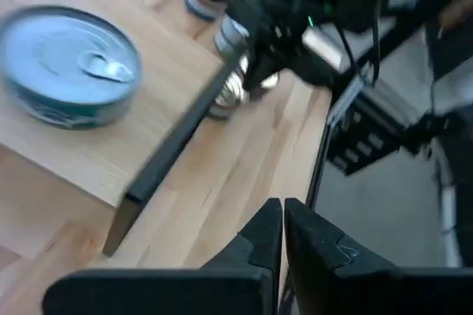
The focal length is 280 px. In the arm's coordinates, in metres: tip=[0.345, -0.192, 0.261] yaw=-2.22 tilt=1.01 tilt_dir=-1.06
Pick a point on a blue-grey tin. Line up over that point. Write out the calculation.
Blue-grey tin: pixel (68, 58)
Where the gripper would land: (135, 286)
Error right in the image ~ -0.104 m
Error up in the image ~ 0.118 m
Image right, in the arm's axes = (cos(yaw), sin(yaw)) = (cos(-2.22), sin(-2.22)) = (-0.605, -0.797)
Image up, in the arm's axes = (-sin(yaw), cos(yaw)) = (0.797, -0.605)
Move = error right * image right + error up * image up = -0.104 * (-0.605, -0.797) + 0.118 * (0.797, -0.605) = (0.157, 0.011) m
Goal = tip + move = (0.345, -0.192) + (0.157, 0.011) = (0.502, -0.181) m
Length of the move = sqrt(0.157**2 + 0.011**2) = 0.157 m
Lined up to begin with (within 0.02 m)? 0.157 >= 0.02, so no
